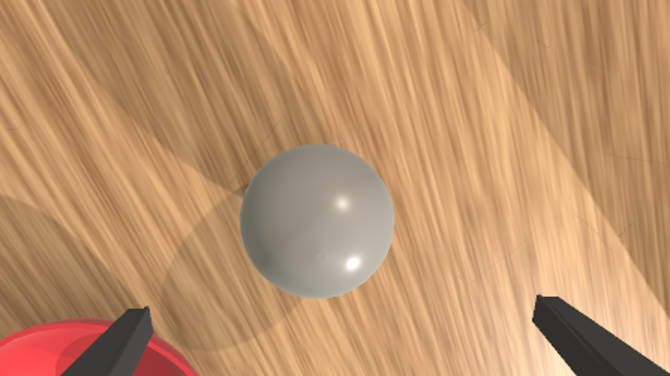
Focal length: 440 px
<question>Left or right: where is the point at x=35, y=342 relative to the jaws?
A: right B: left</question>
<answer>B</answer>
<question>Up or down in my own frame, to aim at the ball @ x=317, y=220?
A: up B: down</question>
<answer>A</answer>
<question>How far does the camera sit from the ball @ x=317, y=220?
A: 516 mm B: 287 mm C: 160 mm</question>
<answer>C</answer>
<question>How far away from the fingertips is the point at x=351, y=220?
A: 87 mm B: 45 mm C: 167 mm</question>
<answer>B</answer>
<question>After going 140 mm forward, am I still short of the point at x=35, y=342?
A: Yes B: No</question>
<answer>B</answer>
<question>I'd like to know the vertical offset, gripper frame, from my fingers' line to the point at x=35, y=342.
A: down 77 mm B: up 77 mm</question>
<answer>A</answer>
